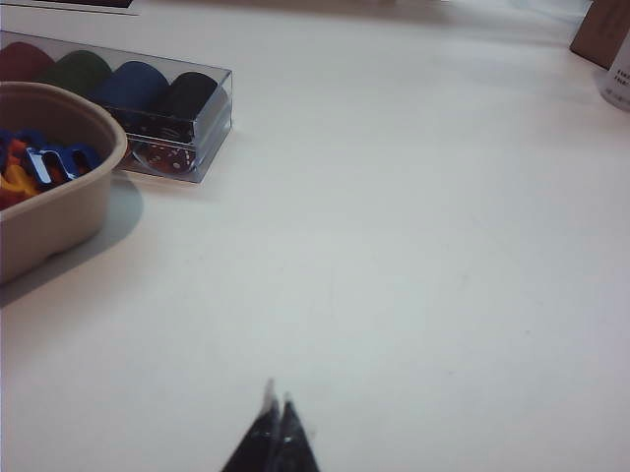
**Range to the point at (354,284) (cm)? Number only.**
23.5

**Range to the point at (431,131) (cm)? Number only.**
36.6

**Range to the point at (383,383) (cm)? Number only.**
19.6

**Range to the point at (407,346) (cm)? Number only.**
21.1

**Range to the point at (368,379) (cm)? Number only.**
19.7

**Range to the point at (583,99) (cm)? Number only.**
44.9

